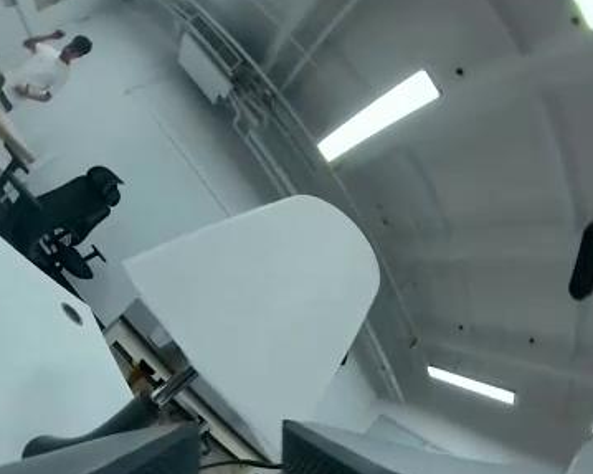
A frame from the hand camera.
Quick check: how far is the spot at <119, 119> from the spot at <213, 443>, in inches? 179
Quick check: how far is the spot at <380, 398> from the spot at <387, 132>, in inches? 170
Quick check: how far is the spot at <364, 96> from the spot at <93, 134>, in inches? 126
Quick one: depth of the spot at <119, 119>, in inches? 107
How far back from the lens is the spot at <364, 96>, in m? 2.71
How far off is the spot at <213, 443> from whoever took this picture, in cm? 245
